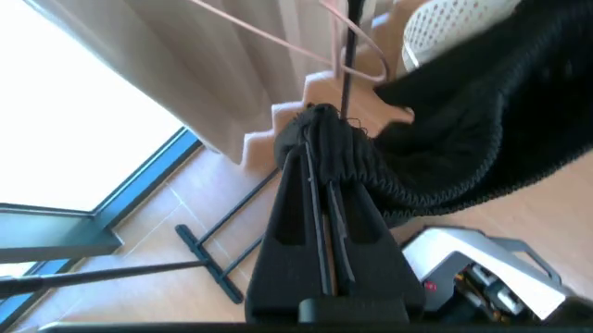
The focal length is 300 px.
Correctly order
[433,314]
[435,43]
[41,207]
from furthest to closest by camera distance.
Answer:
1. [435,43]
2. [41,207]
3. [433,314]

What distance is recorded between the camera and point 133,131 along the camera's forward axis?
45.14 inches

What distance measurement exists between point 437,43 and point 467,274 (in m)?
0.93

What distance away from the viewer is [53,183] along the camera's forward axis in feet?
3.42

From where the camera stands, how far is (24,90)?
2.522 ft

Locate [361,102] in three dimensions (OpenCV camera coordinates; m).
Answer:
(0.305, -0.290, 1.346)

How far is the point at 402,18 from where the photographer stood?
1.42 meters

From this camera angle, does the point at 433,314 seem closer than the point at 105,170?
Yes

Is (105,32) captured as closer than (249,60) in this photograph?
Yes

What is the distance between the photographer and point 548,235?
112.9cm

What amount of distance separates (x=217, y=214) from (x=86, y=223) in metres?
0.53

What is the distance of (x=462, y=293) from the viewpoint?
0.95 meters

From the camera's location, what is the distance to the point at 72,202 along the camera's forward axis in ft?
3.84

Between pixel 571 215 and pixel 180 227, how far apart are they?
1541 mm

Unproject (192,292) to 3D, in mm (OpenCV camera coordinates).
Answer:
(-413, 515, 1231)

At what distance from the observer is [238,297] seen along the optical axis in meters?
1.18

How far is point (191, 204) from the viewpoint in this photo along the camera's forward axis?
131.8 centimetres

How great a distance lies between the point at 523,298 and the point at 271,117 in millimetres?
1071

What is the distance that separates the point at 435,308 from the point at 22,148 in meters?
1.30

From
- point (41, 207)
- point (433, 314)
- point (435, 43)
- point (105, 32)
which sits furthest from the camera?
point (435, 43)

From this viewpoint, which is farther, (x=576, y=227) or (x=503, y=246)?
(x=576, y=227)

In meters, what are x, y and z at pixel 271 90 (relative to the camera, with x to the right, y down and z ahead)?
(-0.089, -0.308, 1.210)

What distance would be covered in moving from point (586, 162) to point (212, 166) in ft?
4.97
